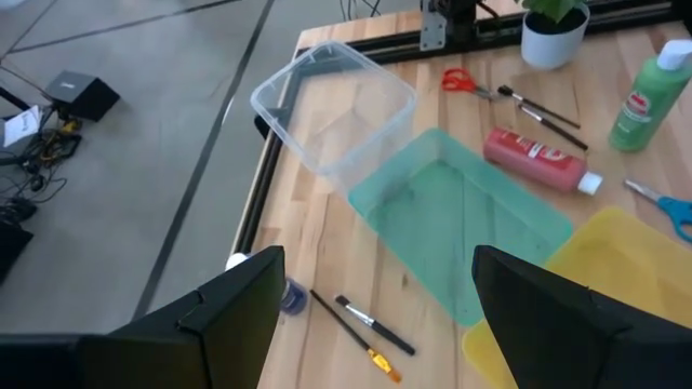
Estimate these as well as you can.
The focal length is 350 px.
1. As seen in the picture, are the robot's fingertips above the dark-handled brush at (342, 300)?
yes
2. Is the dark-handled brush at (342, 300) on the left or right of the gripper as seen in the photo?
left
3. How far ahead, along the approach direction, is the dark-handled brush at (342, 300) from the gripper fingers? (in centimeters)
~34.0 centimeters
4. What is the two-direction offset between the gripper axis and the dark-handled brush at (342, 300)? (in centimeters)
2.2 centimeters to the left, then 26.6 centimeters down
